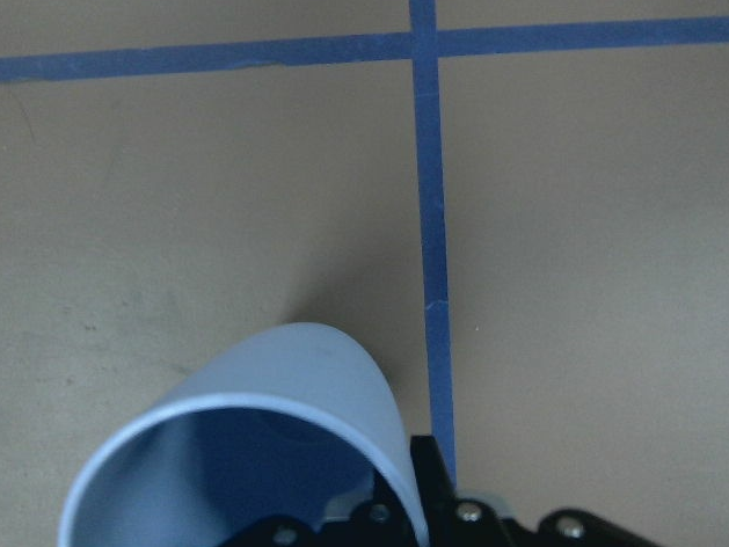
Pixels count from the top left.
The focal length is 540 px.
Operator: I'd like the distance from the camera to the spot at column 180, row 187. Measure in inches. Leave out the unit.
Robot: 8.3
Operator: Find the depth of the spot at column 111, row 376. Measure in inches. Leave out the unit.
Robot: 8.8
Operator: Depth to the spot at column 428, row 176, please. Measure in inches. Leave out the unit.
Robot: 8.3
Operator: How far from the spot at column 428, row 176 is the spot at column 714, row 383? Measure in inches. Leave out the unit.
Robot: 6.0
Operator: I'd like to know the distance between the spot at column 398, row 196 and the spot at column 180, row 187. Measure in inches. Leave out the unit.
Robot: 3.4
Operator: What's the range from the camera to the spot at column 714, row 383? Measure in inches. Leave out the unit.
Robot: 8.9
Operator: How far is the spot at column 228, row 269 from me, looking through this camera? Measure in inches. Leave out the unit.
Robot: 8.5
